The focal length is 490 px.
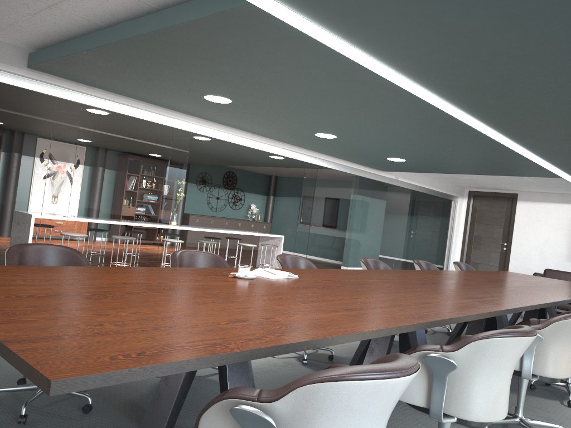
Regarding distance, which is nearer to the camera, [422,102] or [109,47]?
[109,47]

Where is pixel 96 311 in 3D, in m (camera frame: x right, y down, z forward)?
(-0.58, 0.30, 1.51)

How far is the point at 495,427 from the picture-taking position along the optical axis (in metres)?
2.89

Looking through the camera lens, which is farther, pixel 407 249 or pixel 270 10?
pixel 407 249

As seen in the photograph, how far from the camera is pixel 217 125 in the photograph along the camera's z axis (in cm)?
573

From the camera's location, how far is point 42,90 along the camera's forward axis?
4.36 metres

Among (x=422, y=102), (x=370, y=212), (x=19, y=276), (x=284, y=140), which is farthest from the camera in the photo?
(x=370, y=212)

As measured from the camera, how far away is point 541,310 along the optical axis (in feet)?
18.8

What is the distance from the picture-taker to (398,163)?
7.09 m

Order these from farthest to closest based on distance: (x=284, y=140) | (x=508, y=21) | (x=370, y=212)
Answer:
(x=370, y=212) → (x=284, y=140) → (x=508, y=21)

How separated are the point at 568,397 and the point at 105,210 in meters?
4.32

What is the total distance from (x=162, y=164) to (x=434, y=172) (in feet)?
14.1

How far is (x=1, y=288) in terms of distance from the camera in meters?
1.67

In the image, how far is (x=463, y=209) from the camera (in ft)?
35.9

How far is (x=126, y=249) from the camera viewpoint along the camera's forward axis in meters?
5.12

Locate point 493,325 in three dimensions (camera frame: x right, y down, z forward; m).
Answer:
(1.92, 1.03, 4.57)

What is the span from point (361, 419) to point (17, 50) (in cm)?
426

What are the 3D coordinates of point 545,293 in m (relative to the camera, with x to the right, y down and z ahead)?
(2.14, 0.66, 4.07)

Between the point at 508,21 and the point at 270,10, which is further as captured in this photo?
the point at 270,10

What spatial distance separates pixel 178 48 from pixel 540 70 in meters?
2.12

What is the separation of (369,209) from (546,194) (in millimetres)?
4040

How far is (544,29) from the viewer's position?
2.18m

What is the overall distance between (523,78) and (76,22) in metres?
2.88
